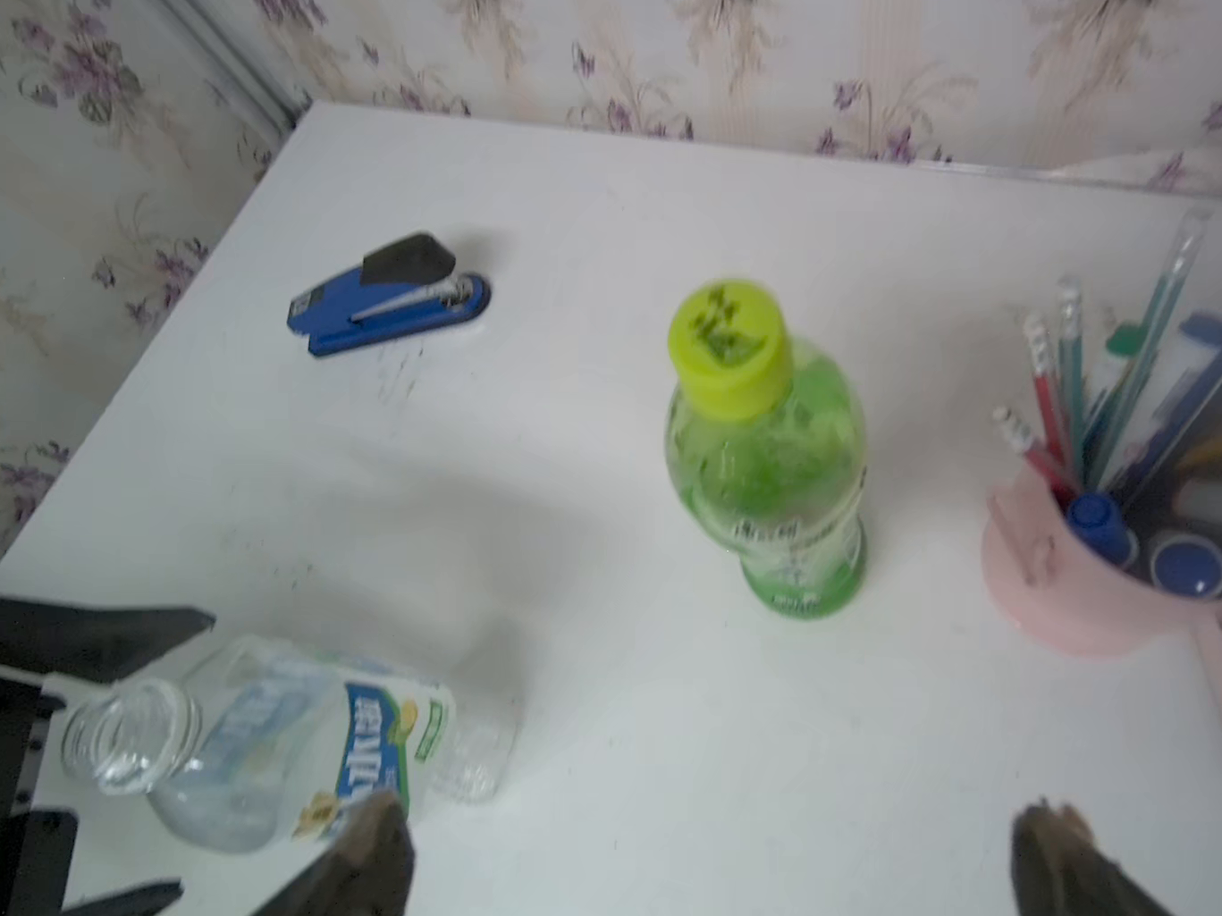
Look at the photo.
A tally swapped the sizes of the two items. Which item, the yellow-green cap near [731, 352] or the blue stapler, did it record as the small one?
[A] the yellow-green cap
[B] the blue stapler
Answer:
B
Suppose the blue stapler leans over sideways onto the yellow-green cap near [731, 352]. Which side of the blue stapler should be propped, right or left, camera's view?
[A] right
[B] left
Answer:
A
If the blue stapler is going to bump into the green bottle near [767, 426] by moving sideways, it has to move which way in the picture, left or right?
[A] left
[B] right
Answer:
B
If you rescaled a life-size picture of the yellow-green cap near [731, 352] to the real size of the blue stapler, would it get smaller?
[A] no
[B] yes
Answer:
A
